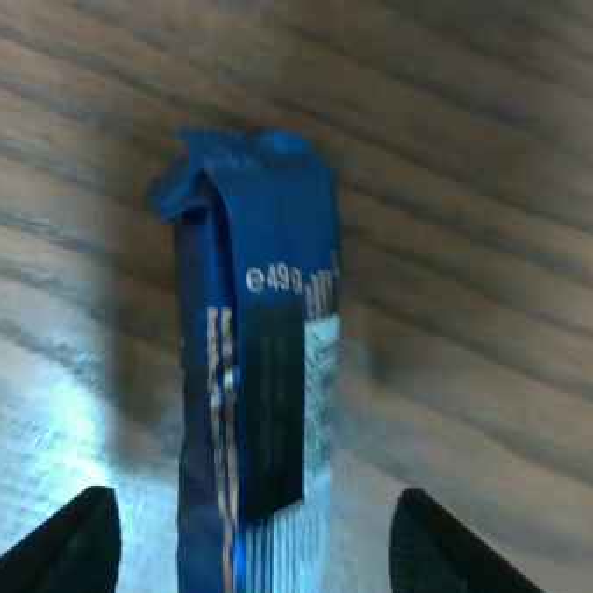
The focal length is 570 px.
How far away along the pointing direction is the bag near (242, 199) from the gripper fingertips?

approx. 0.013 metres

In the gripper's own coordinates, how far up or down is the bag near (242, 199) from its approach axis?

up: 0.051 metres

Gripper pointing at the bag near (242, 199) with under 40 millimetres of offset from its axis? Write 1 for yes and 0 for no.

0

